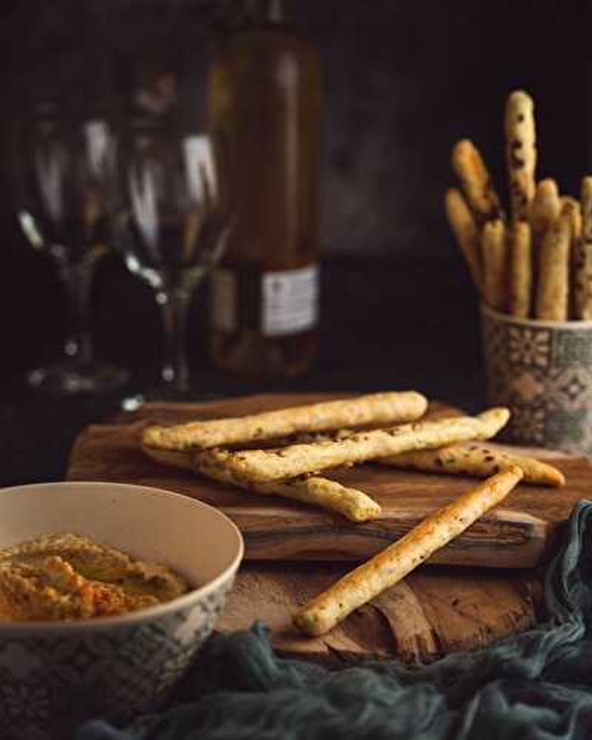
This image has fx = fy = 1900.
the glass stem seen at (x=79, y=307) depth value (m): 1.3
d_depth(the surface at (x=437, y=335), the breadstick seen at (x=357, y=447)) (m): 0.5
the bundle of breadsticks seen at (x=345, y=444) distance to camera (m): 1.0
the surface at (x=453, y=351) camera distance (m): 1.4
true distance the surface at (x=586, y=554) to the glass stem seen at (x=79, y=307) (m): 0.5
